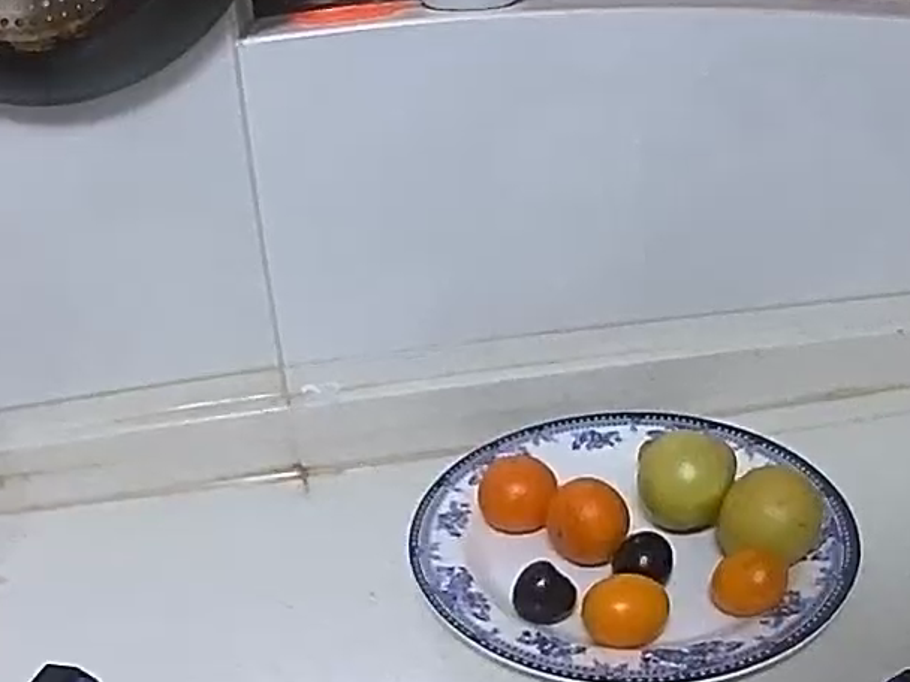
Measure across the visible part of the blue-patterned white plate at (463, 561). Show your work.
Physical size ~ 21.6 cm
Edges: (410, 551), (858, 551)
Apparent size = 858 - 410 = 448 px
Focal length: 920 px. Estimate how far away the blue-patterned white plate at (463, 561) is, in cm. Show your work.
Depth = focal length * physical size / apparent size = 920 * 21.6 / 448 = 44.4 cm
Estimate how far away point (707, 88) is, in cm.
47.9
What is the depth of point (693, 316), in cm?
54.4
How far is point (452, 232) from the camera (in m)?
0.495
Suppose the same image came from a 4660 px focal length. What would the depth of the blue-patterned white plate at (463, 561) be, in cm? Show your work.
Depth = focal length * physical size / apparent size = 4660 * 21.6 / 448 = 224.7 cm
